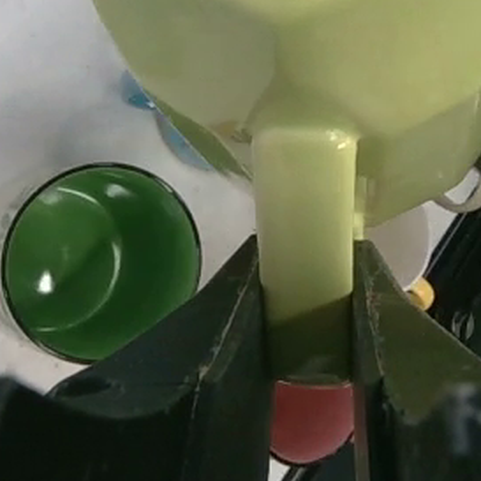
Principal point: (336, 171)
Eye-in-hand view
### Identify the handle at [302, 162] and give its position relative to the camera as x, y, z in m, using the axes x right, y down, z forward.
[-0.005, -0.001, 0.099]

